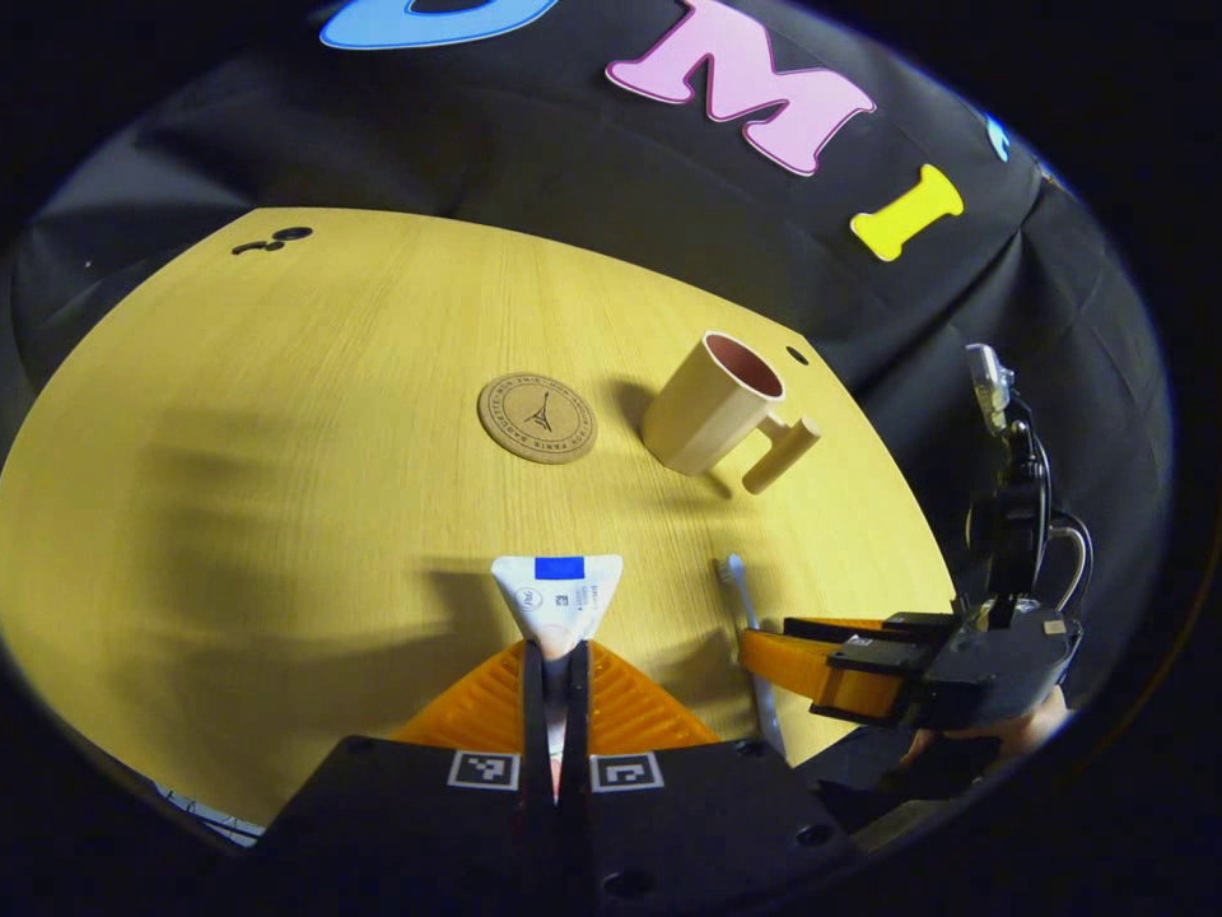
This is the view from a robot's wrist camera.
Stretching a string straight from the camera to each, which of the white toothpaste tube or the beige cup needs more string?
The beige cup.
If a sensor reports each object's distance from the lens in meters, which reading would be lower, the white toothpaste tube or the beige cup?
The white toothpaste tube.
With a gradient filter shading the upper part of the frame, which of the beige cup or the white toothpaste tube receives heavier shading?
The beige cup.
